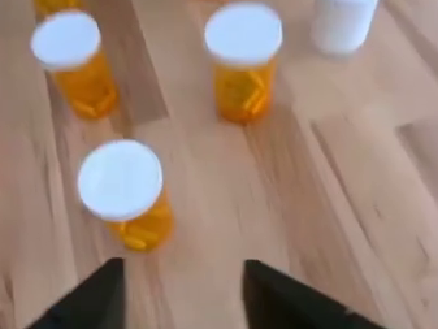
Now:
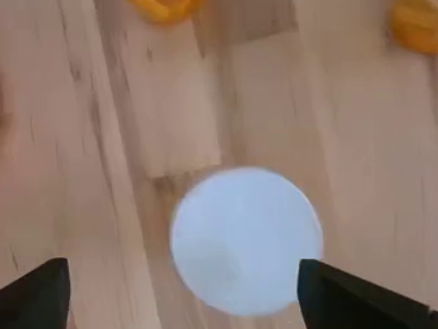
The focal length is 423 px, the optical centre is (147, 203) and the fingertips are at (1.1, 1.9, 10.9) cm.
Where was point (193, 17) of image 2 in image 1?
[108, 114]
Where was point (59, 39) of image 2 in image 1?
[27, 132]
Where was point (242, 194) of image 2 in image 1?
[119, 156]
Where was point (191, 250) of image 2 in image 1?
[93, 190]
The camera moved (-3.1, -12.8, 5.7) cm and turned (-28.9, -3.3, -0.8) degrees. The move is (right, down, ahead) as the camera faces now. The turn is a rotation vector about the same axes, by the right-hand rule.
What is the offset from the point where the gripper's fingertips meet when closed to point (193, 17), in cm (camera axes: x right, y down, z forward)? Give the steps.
Match in image 1: (108, 114)
Lens distortion: small
Without the rotation = (108, 114) rotated by (28.9, 3.3, 0.8) degrees = (129, -161)
Parallax in y = -161 - 17 = -178 px
Pixels from centre = -161 - 203 = -364 px
Depth = (focal length * move down - pixels from centre * move ahead) / parallax = (423 * (-12.8) - (-364) * 5.7) / (-178) = (-5414.4 - (-2074.8)) / (-178) = -3339.6 / (-178) = 18.8 cm
Right of the camera = (x - centre x) * depth / focal length = (193 - 147) * 18.8 / 423 = 2.0 cm
Down from the camera = (y - centre y) * depth / focal length = (17 - 203) * 18.8 / 423 = -8.3 cm
Offset = (right, down, depth) - fingertips = (2.0, -8.3, 18.8) - (1.1, 1.9, 10.9) = (0.9, -10.2, 7.9) cm
Would closing now pinch that exact spot? no
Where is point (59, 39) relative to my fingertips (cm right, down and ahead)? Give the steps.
Match in image 1: (27, 132)
Lens distortion: small
Without the rotation = (27, 132) rotated by (28.9, 3.3, 0.8) degrees = (29, -131)
Parallax in y = -131 - 39 = -170 px
Pixels from centre = -131 - 203 = -334 px
Depth = (focal length * move down - pixels from centre * move ahead) / parallax = (423 * (-12.8) - (-334) * 5.7) / (-170) = (-5414.4 - (-1903.8)) / (-170) = -3510.6 / (-170) = 20.7 cm
Right of the camera = (x - centre x) * depth / focal length = (59 - 147) * 20.7 / 423 = -4.3 cm
Down from the camera = (y - centre y) * depth / focal length = (39 - 203) * 20.7 / 423 = -8.0 cm
Offset = (right, down, depth) - fingertips = (-4.3, -8.0, 20.7) - (1.1, 1.9, 10.9) = (-5.4, -9.9, 9.8) cm
Would closing now pinch that exact spot? no
